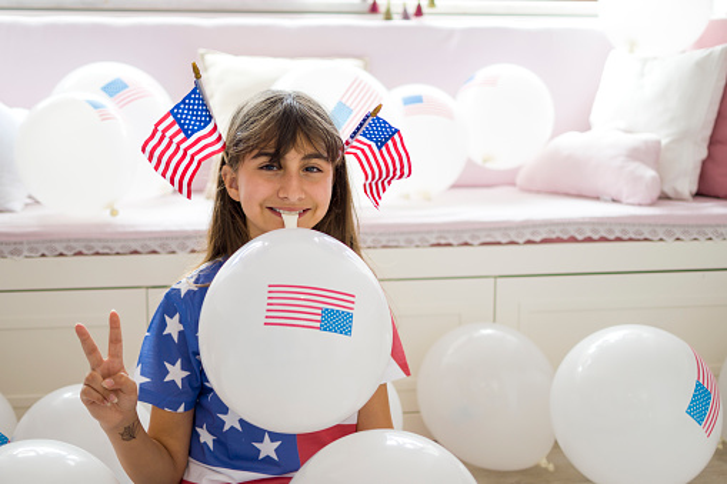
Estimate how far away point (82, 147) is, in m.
1.84
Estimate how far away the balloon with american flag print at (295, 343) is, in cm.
83.8
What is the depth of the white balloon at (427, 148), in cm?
217.8
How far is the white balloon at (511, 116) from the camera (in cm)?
235.9
